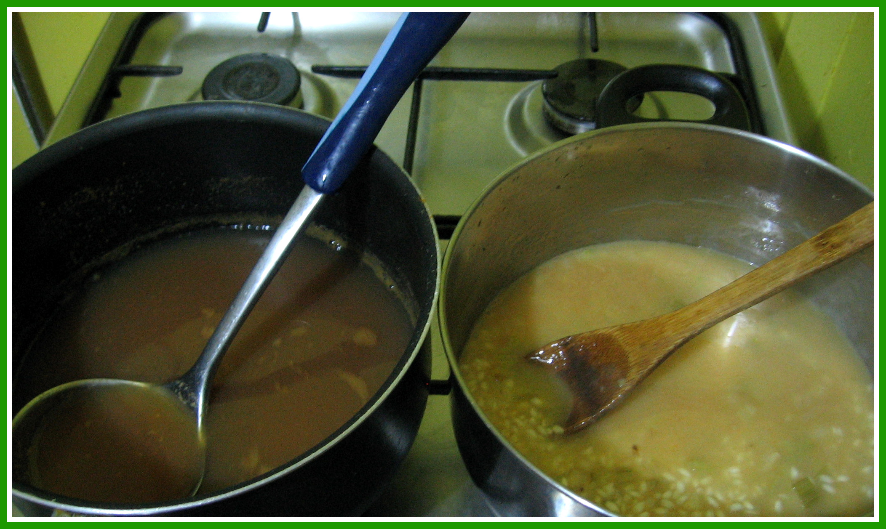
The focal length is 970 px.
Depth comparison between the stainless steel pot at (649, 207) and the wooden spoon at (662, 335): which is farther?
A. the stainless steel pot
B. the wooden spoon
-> A.
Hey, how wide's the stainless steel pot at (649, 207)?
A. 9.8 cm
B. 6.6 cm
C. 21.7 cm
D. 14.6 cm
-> C.
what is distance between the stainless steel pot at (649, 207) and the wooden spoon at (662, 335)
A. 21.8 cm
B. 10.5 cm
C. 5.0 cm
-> B.
